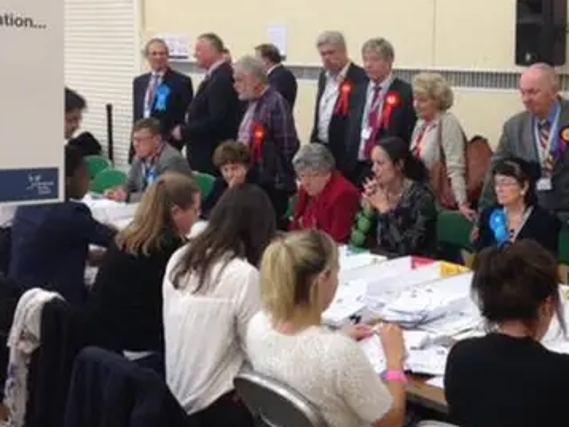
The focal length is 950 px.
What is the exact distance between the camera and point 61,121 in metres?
1.79

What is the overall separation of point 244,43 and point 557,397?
21.2 ft

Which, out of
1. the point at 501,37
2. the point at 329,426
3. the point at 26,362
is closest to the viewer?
the point at 329,426

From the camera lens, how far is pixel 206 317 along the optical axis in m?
2.88

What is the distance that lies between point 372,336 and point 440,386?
396mm

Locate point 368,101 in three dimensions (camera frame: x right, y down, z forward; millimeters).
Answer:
(501, -666, 5584)

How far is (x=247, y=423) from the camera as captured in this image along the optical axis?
2.91m

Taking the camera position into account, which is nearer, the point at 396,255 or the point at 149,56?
the point at 396,255

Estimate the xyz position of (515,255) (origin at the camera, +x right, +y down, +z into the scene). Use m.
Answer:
(0.57, 0.10, 2.29)

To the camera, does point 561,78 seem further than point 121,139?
No

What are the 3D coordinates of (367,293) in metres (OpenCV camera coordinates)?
(0.30, 0.29, 3.37)

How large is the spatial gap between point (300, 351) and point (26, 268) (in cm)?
177

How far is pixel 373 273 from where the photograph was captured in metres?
3.61

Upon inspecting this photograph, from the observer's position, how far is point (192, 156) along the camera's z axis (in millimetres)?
6455

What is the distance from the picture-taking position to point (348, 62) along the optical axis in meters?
5.90

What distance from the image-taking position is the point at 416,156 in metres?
5.10

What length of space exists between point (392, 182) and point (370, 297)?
1.16 meters

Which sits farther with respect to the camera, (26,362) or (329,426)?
(26,362)

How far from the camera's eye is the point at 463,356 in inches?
87.4

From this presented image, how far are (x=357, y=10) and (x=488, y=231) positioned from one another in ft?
11.4

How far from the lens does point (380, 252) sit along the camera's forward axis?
4284mm

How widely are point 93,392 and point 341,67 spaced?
148 inches

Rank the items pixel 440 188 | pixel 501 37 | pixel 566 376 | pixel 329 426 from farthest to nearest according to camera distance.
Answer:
pixel 501 37 → pixel 440 188 → pixel 329 426 → pixel 566 376
